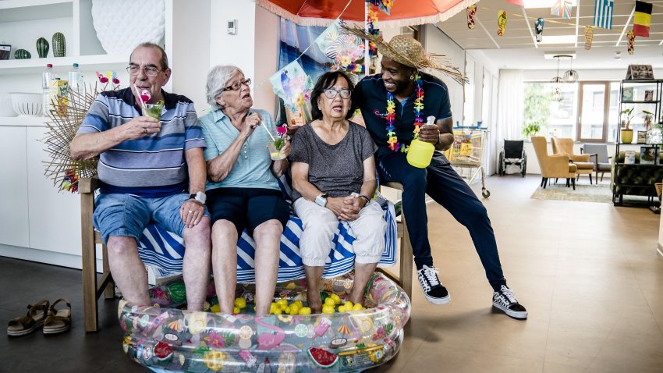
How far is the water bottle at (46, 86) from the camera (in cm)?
347.9
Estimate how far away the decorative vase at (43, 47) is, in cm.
372.1
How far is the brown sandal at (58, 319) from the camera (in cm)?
233.4
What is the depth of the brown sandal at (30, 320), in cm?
233.2
